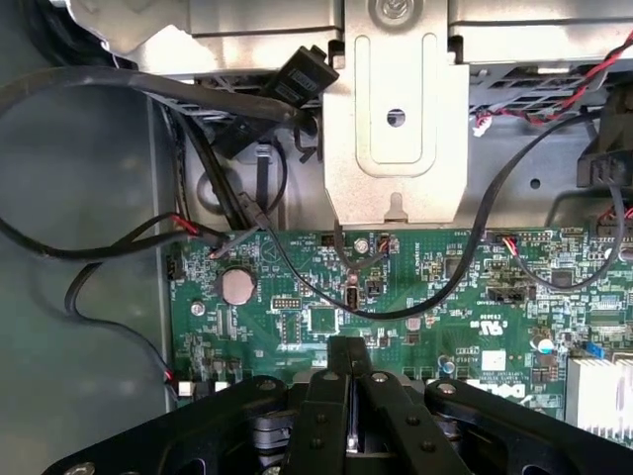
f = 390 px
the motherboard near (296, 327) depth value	22 centimeters
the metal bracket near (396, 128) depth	13 centimeters
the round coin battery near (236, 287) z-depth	22 centimeters
